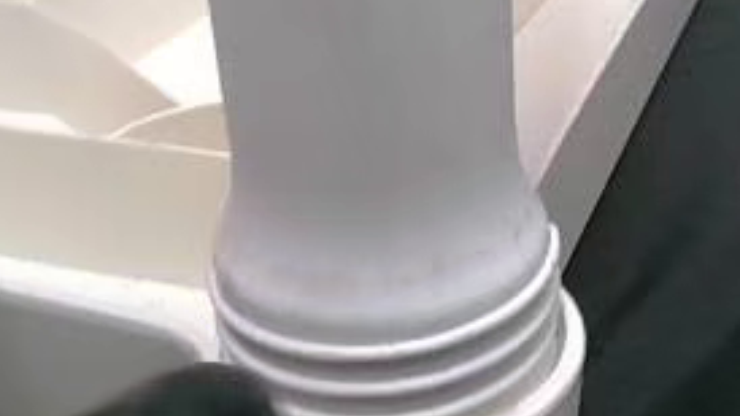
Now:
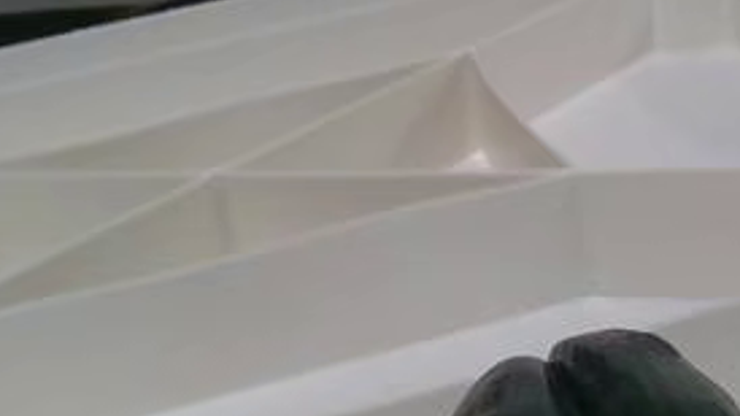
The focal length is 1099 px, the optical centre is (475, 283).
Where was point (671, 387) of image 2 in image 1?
on the gripper
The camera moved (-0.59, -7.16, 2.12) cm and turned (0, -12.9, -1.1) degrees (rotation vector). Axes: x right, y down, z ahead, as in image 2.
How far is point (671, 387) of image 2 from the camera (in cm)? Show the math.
In image 1: it moves with the camera, so can't triangulate
Depth ~ 8.1 cm
